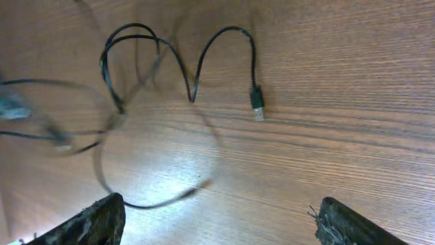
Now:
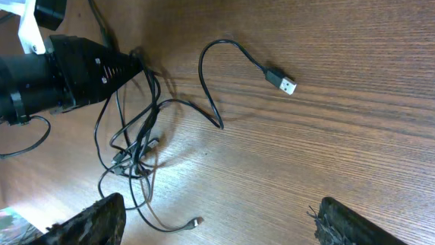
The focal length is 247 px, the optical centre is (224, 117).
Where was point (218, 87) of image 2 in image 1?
[205, 112]
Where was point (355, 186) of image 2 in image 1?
[339, 198]
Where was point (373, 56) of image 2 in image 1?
[339, 76]
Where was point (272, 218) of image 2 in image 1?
[266, 235]
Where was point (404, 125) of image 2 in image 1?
[375, 138]
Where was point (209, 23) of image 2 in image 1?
[193, 54]
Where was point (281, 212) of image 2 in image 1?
[273, 228]
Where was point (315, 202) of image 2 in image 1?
[304, 216]
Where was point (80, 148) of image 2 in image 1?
[82, 178]
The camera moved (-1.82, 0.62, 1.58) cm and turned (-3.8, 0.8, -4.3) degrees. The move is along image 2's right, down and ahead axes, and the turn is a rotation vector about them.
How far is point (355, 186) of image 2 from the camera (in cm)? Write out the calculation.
Match in image 1: (339, 198)
Lens distortion: small
Without the rotation = (339, 198) rotated by (3.8, -0.8, 4.3) degrees = (327, 188)
Disparity in x = 327 - 355 = -28 px
Pixels from centre = 327 - 224 = 103 px
Depth = (focal length * move right - pixels from centre * move ahead) / disparity = (247 * (-1.82) - 103 * 1.58) / (-28) = (-449.54 - 162.74) / (-28) = -612.28 / (-28) = 21.9 cm
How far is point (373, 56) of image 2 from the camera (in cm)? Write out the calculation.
Match in image 1: (339, 76)
Lens distortion: small
Without the rotation = (339, 76) rotated by (3.8, -0.8, 4.3) degrees = (340, 68)
Disparity in x = 340 - 373 = -33 px
Pixels from centre = 340 - 224 = 116 px
Depth = (focal length * move right - pixels from centre * move ahead) / disparity = (247 * (-1.82) - 116 * 1.58) / (-33) = (-449.54 - 183.28) / (-33) = -632.82 / (-33) = 19.2 cm
